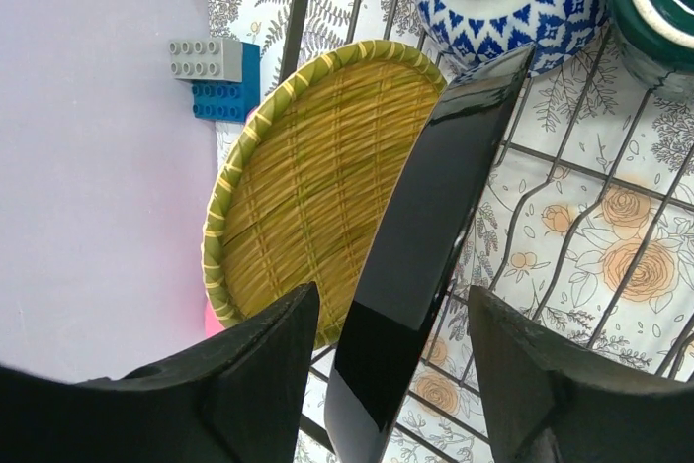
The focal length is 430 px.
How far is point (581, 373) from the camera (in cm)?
7.3
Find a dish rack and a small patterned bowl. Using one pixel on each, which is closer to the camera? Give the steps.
Dish rack: pixel (607, 192), depth ~ 25.6 cm
Small patterned bowl: pixel (476, 29), depth ~ 21.1 cm
Compare the depths: 21.1 < 25.6
Answer: small patterned bowl
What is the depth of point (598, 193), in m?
0.26
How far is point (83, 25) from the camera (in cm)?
29.9
